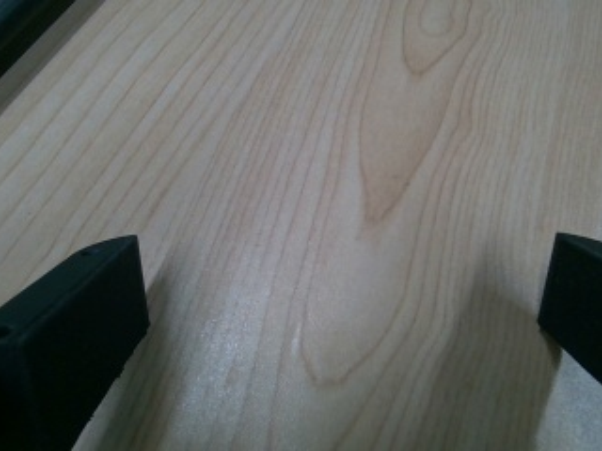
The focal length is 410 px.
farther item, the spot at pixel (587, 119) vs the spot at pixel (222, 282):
spot at pixel (587, 119)
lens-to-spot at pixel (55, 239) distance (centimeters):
13.0
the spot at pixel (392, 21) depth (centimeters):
16.8
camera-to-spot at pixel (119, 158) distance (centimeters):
14.1
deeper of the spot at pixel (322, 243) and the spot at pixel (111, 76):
spot at pixel (111, 76)
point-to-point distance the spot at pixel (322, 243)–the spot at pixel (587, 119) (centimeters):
10.8
